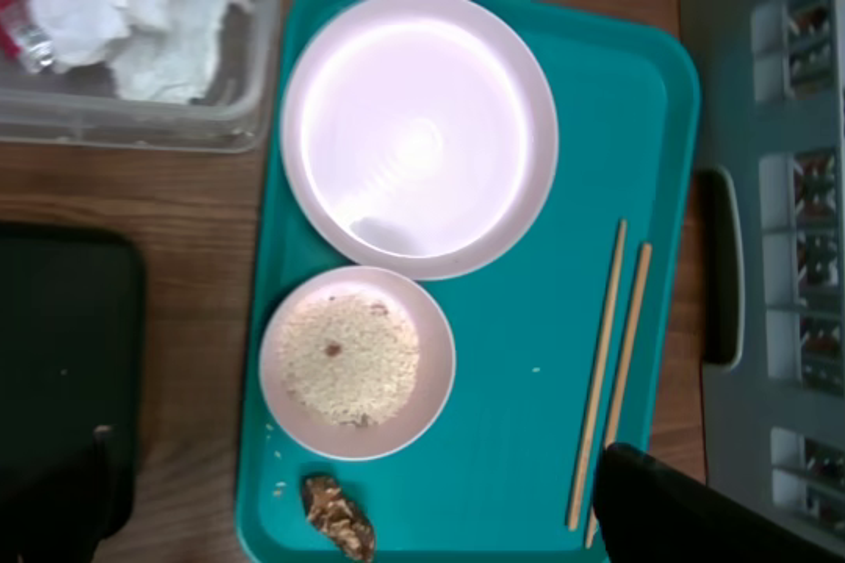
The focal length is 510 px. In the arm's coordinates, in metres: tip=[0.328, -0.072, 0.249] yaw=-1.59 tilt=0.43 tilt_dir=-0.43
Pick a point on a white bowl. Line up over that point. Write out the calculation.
White bowl: pixel (420, 130)
Where the gripper would land: (289, 314)
Error right in the image ≈ 0.089 m
Error up in the image ≈ 0.122 m
Image right, in the arm's axes = (cos(yaw), sin(yaw)) = (cos(-1.59), sin(-1.59)) = (-0.019, -1.000)
Image up, in the arm's axes = (-sin(yaw), cos(yaw)) = (1.000, -0.019)
Move = error right × image right + error up × image up = 0.089 × (-0.019, -1.000) + 0.122 × (1.000, -0.019) = (0.120, -0.091) m
New position = tip + move = (0.328, -0.072) + (0.120, -0.091) = (0.448, -0.163) m
Length of the move = √(0.120² + (-0.091)²) = 0.151 m
Lined up before moving (within 0.02 m)? 0.151 ≥ 0.02, so no
